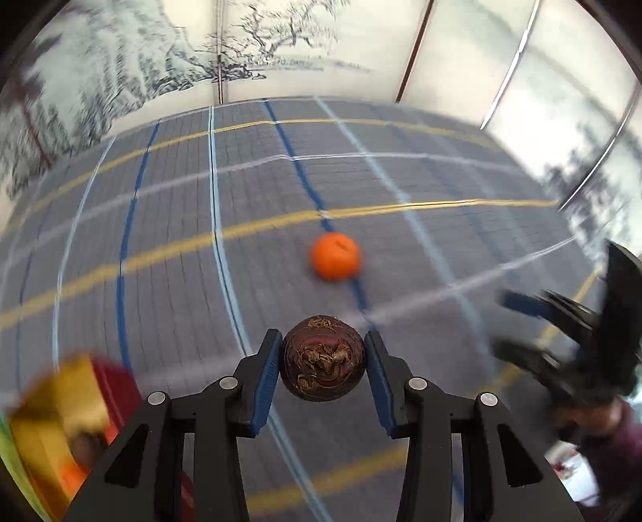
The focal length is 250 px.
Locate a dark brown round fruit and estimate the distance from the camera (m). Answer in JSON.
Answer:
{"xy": [323, 358], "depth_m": 0.099}

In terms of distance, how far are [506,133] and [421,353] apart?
1.03 meters

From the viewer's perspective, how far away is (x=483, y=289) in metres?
0.23

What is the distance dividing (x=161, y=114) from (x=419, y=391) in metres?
0.65

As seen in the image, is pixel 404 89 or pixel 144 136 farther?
pixel 404 89

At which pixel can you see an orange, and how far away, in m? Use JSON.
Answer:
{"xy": [335, 256], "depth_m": 0.185}

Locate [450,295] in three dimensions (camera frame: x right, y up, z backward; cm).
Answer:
(12.5, -2.2, -21.7)

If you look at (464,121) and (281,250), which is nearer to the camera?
(281,250)

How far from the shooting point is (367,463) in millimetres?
135

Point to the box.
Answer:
[60, 418]

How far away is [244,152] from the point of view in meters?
0.28

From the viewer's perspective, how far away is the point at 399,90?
1.786 ft

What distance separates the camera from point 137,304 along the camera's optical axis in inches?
6.54

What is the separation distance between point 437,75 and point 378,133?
0.47m

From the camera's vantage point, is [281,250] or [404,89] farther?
[404,89]

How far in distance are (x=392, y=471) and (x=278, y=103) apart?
1.771 ft

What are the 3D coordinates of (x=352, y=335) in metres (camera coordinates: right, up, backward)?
(0.014, -0.029, -0.109)

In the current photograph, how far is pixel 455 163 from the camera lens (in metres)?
0.36

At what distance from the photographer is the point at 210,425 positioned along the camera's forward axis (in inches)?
2.11

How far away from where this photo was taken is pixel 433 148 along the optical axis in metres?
0.37
